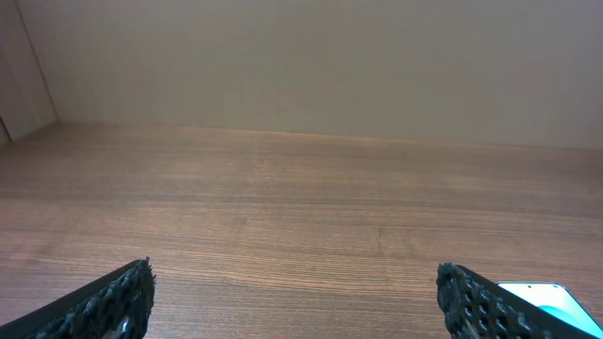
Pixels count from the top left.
To point right at the phone @ x=547, y=296, I need to shift 0.239 metres to the right and 0.165 metres down.
Along the camera's viewing axis, the phone @ x=547, y=296 is 0.292 metres out.
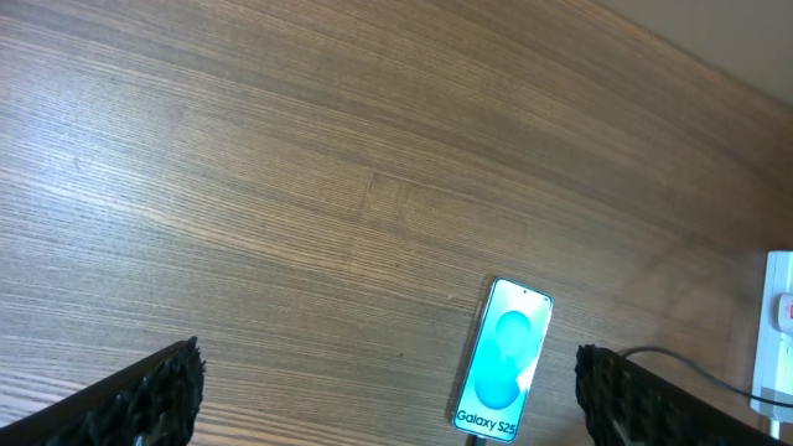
Along the camera's viewing axis, the phone @ x=516, y=315 is 0.392 metres out.
